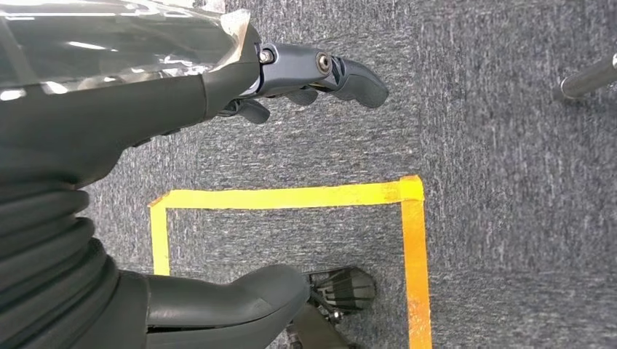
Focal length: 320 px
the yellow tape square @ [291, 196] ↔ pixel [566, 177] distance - 17.5 centimeters
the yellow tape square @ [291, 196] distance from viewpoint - 23.1 centimeters
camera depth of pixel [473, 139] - 19.9 centimeters
